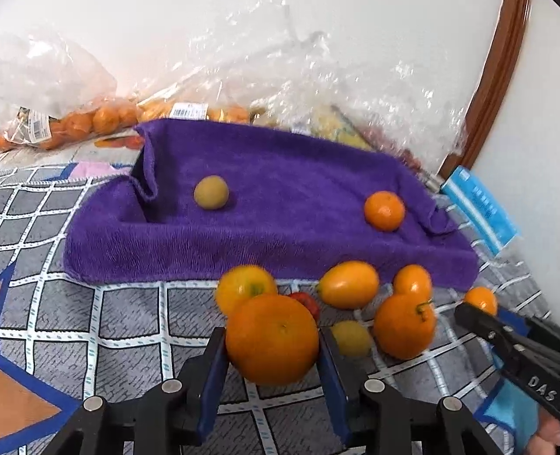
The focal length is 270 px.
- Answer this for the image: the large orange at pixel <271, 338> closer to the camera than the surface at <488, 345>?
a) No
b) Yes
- b)
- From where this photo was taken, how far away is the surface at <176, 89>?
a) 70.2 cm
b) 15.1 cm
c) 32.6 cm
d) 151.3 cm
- c)
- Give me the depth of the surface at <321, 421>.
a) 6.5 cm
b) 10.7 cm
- b)
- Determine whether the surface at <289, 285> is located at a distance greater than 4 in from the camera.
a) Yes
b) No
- a)
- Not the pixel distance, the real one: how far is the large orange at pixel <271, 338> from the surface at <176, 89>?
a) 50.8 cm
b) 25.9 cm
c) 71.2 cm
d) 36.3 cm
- d)
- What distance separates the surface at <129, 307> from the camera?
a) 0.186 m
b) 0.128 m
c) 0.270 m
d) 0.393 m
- b)
